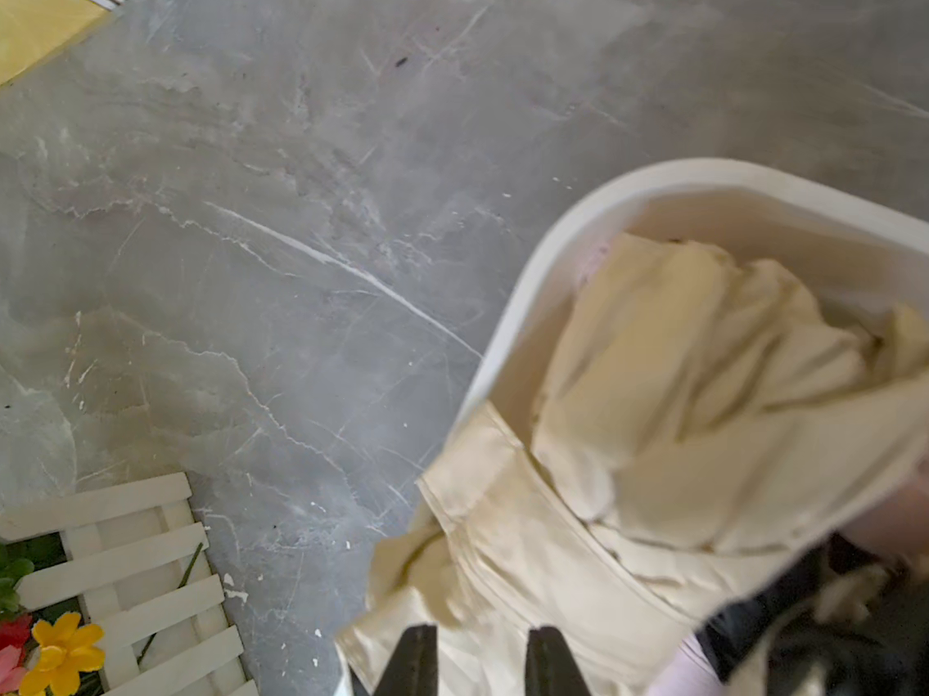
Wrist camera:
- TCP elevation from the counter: 202mm
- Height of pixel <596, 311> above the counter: 138mm
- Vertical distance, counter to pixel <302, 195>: 0mm
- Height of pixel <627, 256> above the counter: 137mm
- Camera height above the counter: 291mm
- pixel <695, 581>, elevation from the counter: 148mm
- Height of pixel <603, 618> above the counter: 145mm
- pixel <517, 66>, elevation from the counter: 0mm
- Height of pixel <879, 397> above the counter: 150mm
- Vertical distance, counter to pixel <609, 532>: 146mm
